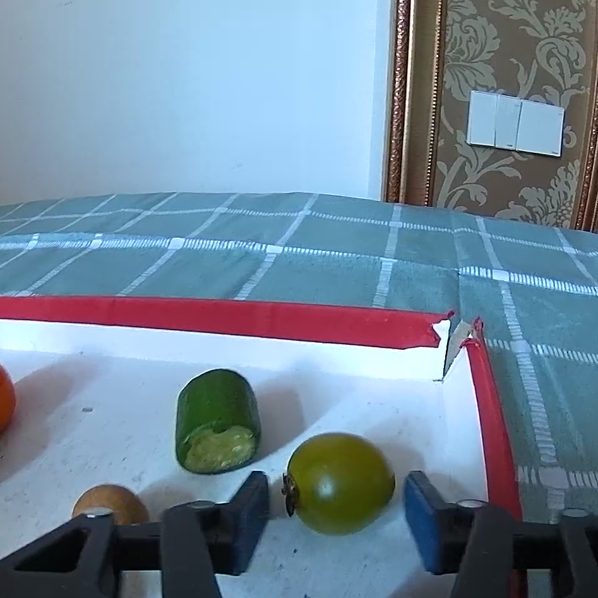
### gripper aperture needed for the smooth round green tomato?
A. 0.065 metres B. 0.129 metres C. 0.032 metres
C.

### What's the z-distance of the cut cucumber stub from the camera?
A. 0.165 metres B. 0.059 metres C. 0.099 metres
A.

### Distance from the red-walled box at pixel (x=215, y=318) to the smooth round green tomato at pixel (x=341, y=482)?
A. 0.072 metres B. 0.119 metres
B.

